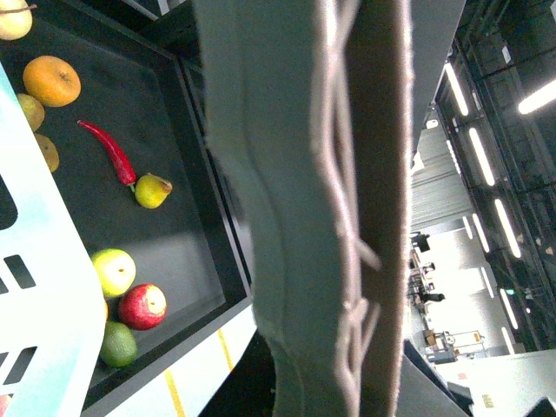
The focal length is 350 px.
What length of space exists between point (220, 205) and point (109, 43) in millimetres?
463

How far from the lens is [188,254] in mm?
850

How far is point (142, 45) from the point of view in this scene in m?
0.846

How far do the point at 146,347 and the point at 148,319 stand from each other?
0.229 ft

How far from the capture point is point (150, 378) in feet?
1.856

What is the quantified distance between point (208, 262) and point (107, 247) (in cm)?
31.2

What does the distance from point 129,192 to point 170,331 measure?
0.997ft

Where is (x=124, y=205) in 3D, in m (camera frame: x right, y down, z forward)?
(-0.315, -0.014, 0.710)

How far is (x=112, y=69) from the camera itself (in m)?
0.804

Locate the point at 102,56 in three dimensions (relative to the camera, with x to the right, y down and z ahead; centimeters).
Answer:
(-40.0, -35.5, 78.5)

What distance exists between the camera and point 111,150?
698 millimetres

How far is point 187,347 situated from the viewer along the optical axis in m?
0.667

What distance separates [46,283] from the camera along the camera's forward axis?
0.733ft

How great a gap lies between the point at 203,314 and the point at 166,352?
210 mm

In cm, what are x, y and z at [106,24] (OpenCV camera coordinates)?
(-36.7, -40.2, 73.5)

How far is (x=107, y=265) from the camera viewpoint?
563 mm

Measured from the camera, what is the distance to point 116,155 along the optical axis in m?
0.700
